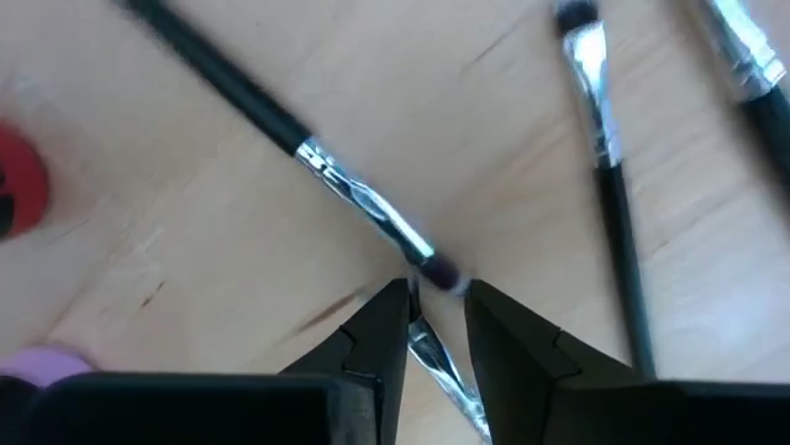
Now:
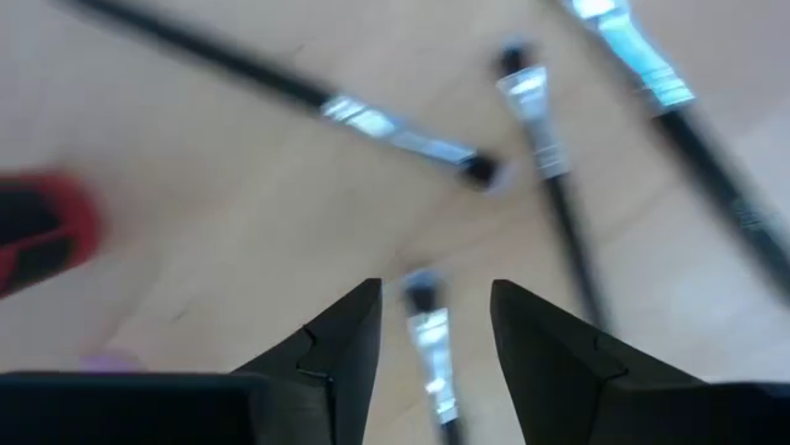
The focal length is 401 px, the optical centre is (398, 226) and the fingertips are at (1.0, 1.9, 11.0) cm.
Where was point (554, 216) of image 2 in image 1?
[601, 212]
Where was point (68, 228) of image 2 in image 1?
[9, 188]
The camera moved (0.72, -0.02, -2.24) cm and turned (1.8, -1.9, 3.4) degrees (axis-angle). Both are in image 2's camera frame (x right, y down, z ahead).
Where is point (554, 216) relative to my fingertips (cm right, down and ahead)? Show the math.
Match in image 1: (601, 212)
Lens distortion: small
Without the rotation = (601, 212) rotated by (-1.8, 1.9, -3.4) degrees = (617, 212)
Shift in x = 617 - 554 = 63 px
Pixels from centre = 617 - 398 = 219 px
Depth = (focal length * move right - pixels from centre * move ahead) / shift = (401 * 0.72 - 219 * (-2.24)) / 63 = (288.72 - (-490.56)) / 63 = 779.28 / 63 = 12.4 cm
Right of the camera = (x - centre x) * depth / focal length = (554 - 398) * 12.4 / 401 = 4.8 cm
Down from the camera = (y - centre y) * depth / focal length = (216 - 226) * 12.4 / 401 = -0.3 cm
Offset = (right, down, depth) - fingertips = (4.8, -0.3, 12.4) - (1.0, 1.9, 11.0) = (3.8, -2.2, 1.4) cm
Between the fingers? no
